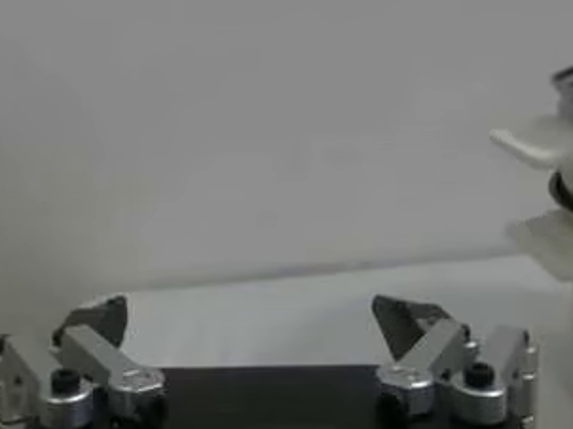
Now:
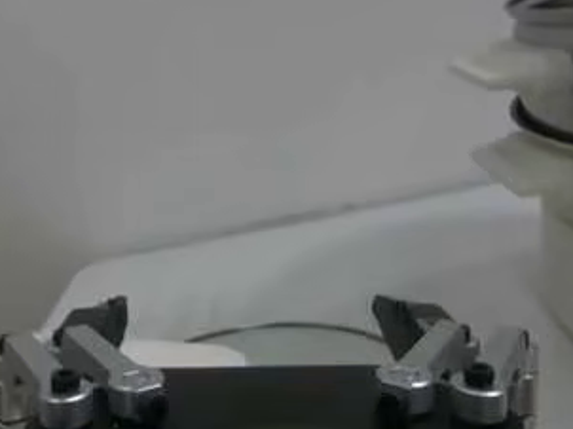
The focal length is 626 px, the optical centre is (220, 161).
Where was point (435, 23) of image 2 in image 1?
[469, 88]
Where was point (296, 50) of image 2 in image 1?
[326, 101]
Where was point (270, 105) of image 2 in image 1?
[295, 154]
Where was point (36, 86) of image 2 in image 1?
[62, 112]
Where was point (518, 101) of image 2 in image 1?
[558, 178]
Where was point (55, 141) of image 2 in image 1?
[75, 169]
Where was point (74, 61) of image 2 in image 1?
[103, 92]
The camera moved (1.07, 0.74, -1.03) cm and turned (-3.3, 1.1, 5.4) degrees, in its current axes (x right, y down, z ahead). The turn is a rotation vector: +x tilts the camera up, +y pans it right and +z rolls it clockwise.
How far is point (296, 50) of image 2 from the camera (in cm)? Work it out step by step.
Same point in image 1: (326, 101)
Lens distortion: small
Without the rotation = (326, 101) rotated by (3.3, -1.1, -5.4) degrees = (307, 55)
Parallax in x = 307 − 296 = 11 px
Pixels from centre = 307 − 220 = 87 px
Depth = (focal length × move right − pixels from centre × move ahead) / parallax = (626 × 1.07 − 87 × (-1.03)) / 11 = (669.82 − (-89.61)) / 11 = 759.43 / 11 = 69.0 cm
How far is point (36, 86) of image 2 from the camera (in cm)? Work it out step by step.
Same point in image 1: (62, 112)
Lens distortion: small
Without the rotation = (62, 112) rotated by (3.3, -1.1, -5.4) degrees = (43, 91)
Parallax in x = 43 − 36 = 7 px, too small to triangulate
Estimated depth ≈ 72.1 cm
